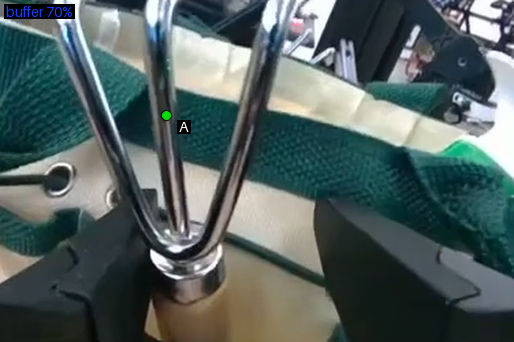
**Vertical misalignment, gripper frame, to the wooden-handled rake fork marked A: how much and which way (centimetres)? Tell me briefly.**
Just 3.1 centimeters up.

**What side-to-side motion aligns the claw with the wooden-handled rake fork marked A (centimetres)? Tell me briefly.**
Best guess: 1.6 centimeters left.

